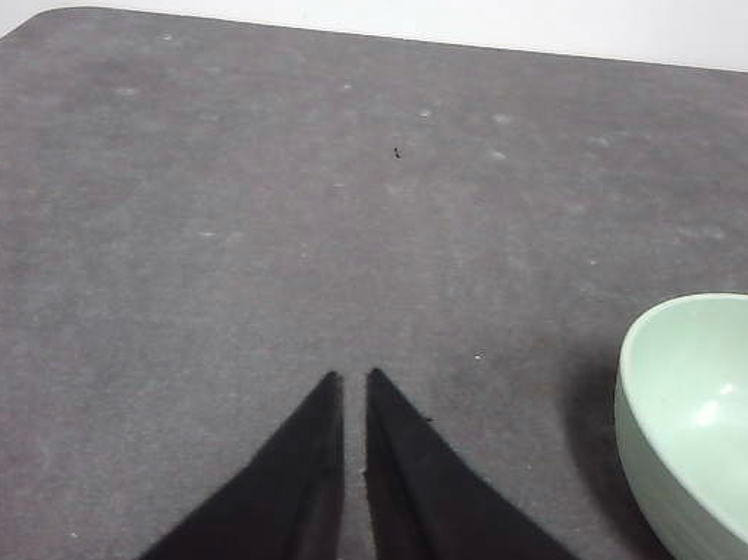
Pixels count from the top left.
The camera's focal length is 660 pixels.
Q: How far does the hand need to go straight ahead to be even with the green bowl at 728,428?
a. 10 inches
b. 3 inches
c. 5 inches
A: c. 5 inches
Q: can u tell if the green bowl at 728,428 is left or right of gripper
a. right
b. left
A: a. right
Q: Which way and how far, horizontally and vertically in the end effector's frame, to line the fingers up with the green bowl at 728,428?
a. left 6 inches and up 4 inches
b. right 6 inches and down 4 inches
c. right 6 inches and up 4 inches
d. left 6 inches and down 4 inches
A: b. right 6 inches and down 4 inches
